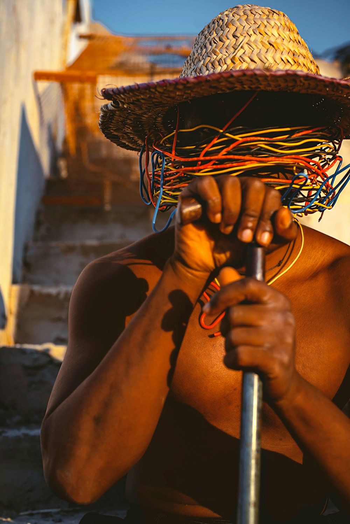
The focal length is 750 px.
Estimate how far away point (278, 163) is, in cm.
100.1
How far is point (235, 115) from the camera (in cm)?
102.5
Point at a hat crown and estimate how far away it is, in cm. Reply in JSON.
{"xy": [249, 44], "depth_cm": 106.0}
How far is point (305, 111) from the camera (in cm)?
106.6
